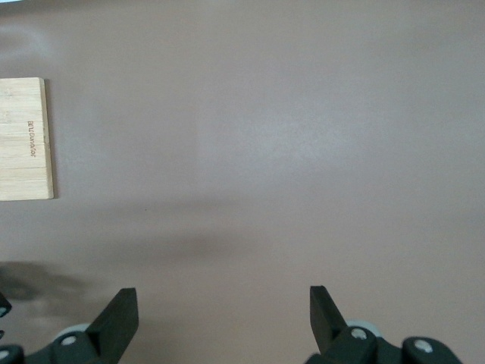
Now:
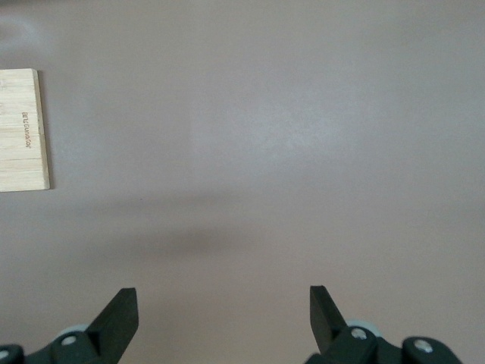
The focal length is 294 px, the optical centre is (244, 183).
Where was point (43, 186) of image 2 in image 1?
[47, 196]
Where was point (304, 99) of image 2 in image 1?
[312, 110]
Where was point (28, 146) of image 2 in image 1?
[33, 155]
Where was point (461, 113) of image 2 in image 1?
[473, 125]
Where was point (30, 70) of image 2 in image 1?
[37, 79]
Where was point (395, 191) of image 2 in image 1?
[405, 204]
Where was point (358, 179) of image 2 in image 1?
[367, 191]
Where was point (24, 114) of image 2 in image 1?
[30, 122]
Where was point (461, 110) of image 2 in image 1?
[473, 122]
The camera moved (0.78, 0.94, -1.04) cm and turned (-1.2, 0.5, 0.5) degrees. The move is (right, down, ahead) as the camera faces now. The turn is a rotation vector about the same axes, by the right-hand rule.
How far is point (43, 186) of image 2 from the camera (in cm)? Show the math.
Match in image 1: (47, 196)
Lens distortion: small
Without the rotation = (47, 196) rotated by (1.2, -0.5, -0.5) degrees = (44, 192)
Shift in y = 192 - 186 = 6 px, too small to triangulate
Depth ≈ 58.0 cm
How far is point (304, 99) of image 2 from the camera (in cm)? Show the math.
Match in image 1: (312, 110)
Lens distortion: small
Without the rotation = (312, 110) rotated by (1.2, -0.5, -0.5) degrees = (309, 103)
Shift in x = 309 - 304 = 5 px, too small to triangulate
Depth ≈ 58.1 cm
